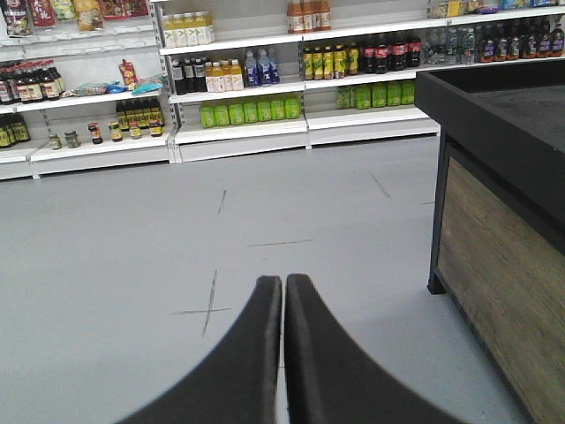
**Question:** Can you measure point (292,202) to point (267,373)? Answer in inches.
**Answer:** roughly 85.7 inches

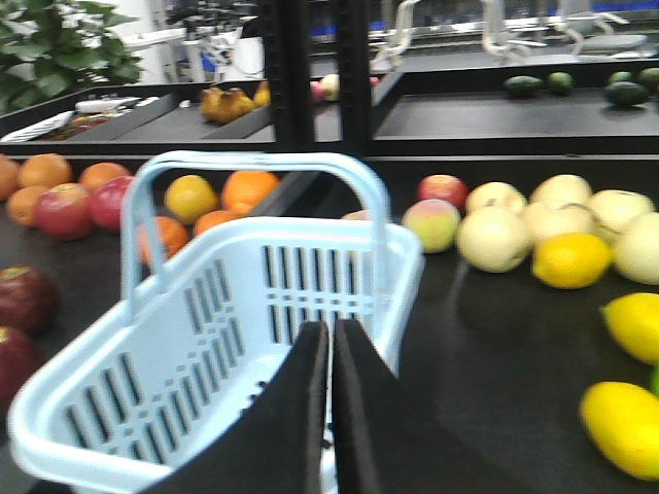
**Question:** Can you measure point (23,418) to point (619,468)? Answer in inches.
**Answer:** roughly 15.9 inches

